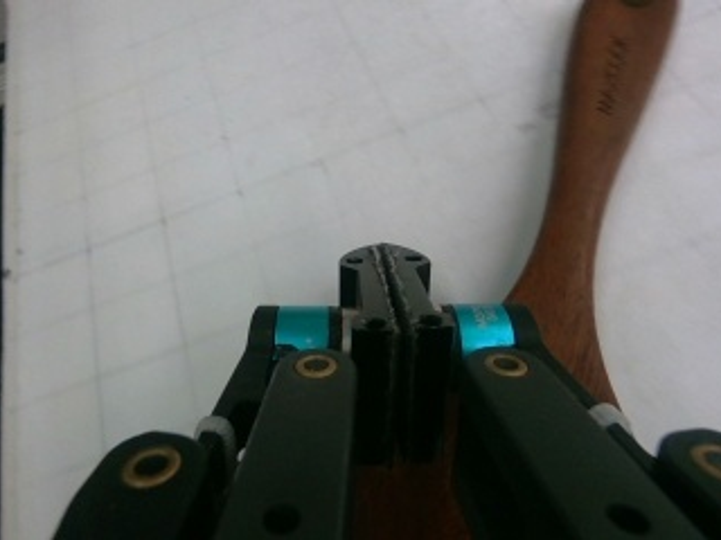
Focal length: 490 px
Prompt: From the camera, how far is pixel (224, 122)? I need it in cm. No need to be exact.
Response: roughly 15cm

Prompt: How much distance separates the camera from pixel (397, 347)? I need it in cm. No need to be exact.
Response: roughly 8cm

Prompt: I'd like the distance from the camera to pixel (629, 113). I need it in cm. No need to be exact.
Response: roughly 12cm

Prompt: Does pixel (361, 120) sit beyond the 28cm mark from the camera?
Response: no

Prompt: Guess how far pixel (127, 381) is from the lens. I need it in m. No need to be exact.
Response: roughly 0.12m

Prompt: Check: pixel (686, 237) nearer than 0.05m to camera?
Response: no

